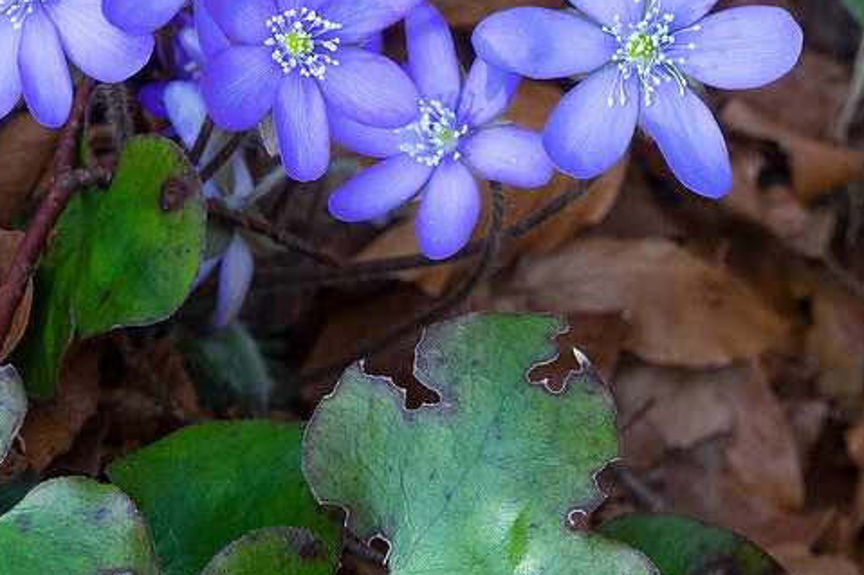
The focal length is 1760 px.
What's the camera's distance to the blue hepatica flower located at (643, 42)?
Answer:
165 millimetres.
